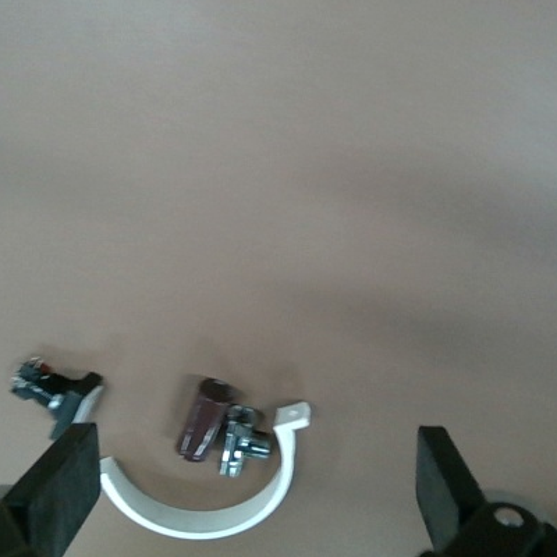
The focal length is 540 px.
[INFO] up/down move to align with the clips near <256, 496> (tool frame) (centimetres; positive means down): 17.4
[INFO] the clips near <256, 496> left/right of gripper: left
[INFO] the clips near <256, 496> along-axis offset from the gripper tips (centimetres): 28.3
